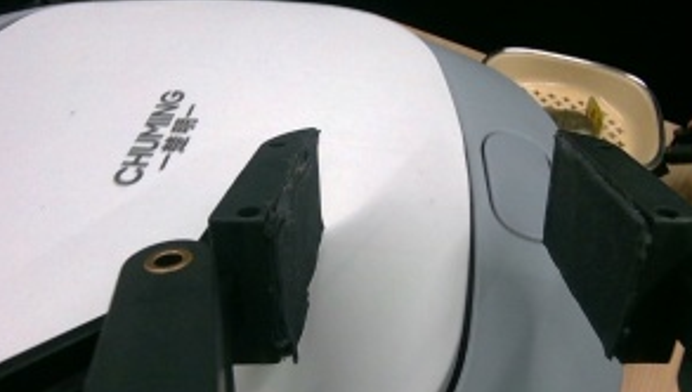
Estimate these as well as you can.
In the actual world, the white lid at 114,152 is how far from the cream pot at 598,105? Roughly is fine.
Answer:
35 cm
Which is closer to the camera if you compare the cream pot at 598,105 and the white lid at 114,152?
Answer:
The white lid
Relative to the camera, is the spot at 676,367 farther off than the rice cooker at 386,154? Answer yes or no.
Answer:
Yes
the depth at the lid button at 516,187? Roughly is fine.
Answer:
13 cm
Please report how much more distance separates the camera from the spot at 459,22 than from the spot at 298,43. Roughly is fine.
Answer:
117 cm
